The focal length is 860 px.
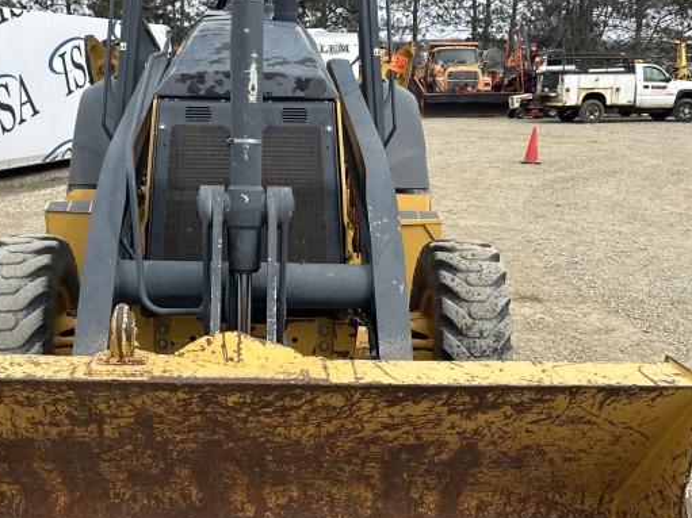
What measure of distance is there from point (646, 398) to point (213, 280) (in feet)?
4.61

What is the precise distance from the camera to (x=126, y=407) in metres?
2.32

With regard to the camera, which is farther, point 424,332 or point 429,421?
point 424,332

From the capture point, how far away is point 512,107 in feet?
93.1

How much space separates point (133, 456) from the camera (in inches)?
95.6

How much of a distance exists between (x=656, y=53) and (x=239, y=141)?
1639 inches

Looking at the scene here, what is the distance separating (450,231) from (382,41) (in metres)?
5.44

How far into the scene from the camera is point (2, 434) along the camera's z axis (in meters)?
2.34

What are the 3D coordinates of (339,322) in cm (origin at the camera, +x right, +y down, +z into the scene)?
(-3, 27, 364)

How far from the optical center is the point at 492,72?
1210 inches

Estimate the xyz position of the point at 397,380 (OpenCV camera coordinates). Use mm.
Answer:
(129, 315, 2225)

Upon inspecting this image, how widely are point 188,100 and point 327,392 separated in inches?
82.3

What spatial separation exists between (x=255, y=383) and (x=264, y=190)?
1.08 m

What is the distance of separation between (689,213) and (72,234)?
9258 mm

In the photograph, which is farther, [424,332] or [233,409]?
[424,332]

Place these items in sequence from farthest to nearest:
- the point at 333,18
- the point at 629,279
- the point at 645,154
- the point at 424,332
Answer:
the point at 333,18, the point at 645,154, the point at 629,279, the point at 424,332

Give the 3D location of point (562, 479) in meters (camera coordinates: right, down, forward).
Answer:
(0.63, 0.65, 2.58)

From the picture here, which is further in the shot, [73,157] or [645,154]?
[645,154]

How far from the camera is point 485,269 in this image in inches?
134

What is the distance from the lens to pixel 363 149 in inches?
141

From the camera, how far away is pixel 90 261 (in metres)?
3.06

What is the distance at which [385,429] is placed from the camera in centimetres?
243

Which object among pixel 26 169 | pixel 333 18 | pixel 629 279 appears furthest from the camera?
pixel 333 18
